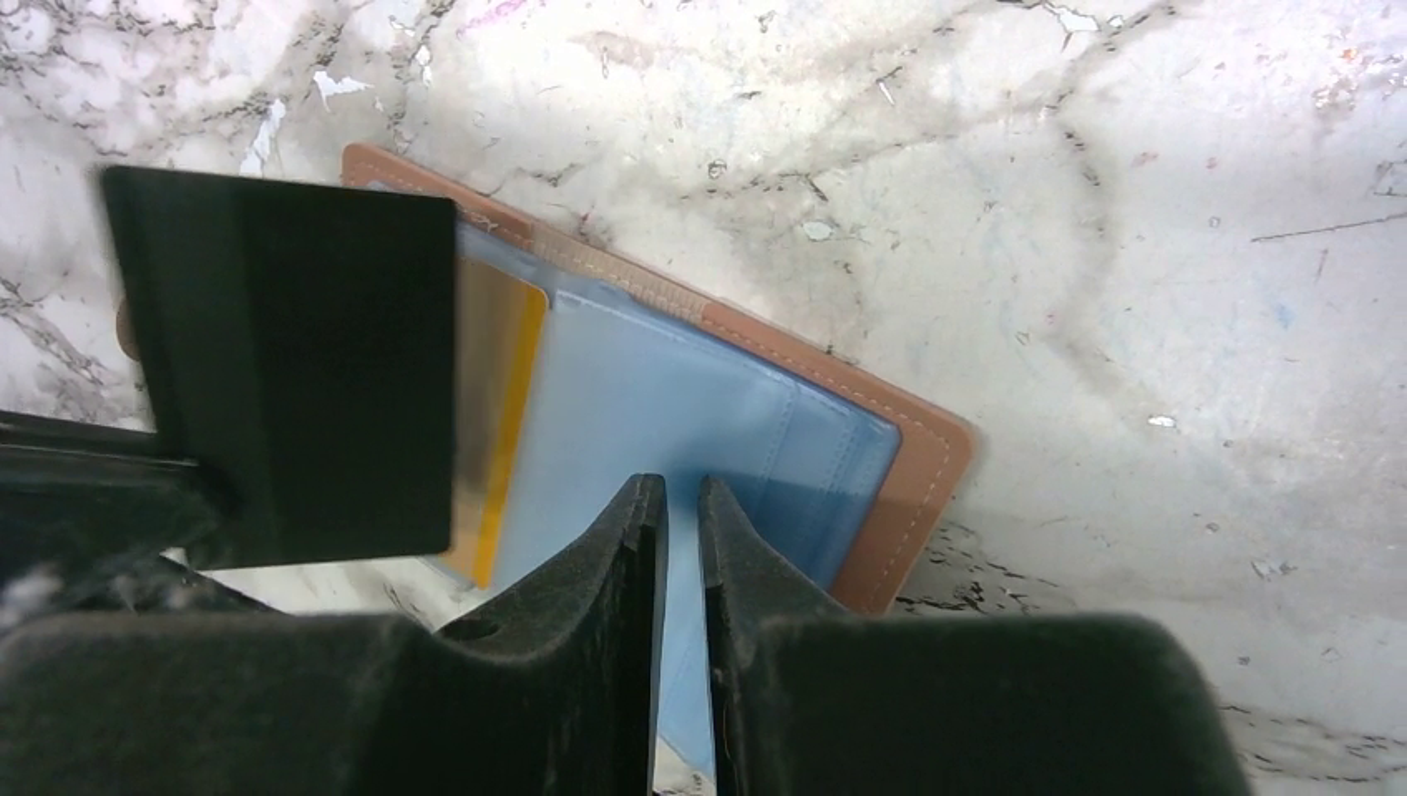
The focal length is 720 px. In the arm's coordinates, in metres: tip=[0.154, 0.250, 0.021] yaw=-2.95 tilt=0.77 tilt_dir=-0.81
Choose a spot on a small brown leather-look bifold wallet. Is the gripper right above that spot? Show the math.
Small brown leather-look bifold wallet: pixel (901, 440)
Spot straight below the gripper: (690, 488)
Gap right in the image ≈ 0.043 m
Gap up in the image ≈ 0.015 m
Image right, in the arm's axes = (cos(yaw), sin(yaw)) = (cos(-2.95), sin(-2.95)) = (-0.982, -0.190)
Image up, in the arm's axes = (-sin(yaw), cos(yaw)) = (0.190, -0.982)
Move = gap right × image right + gap up × image up = 0.043 × (-0.982, -0.190) + 0.015 × (0.190, -0.982) = (-0.039, -0.023) m
Target = tip + move = (0.154, 0.250) + (-0.039, -0.023) = (0.115, 0.227) m
Distance to move = √((-0.039)² + (-0.023)²) = 0.045 m
Lined up (within 0.02 m)? 0.045 ≥ 0.02, so no
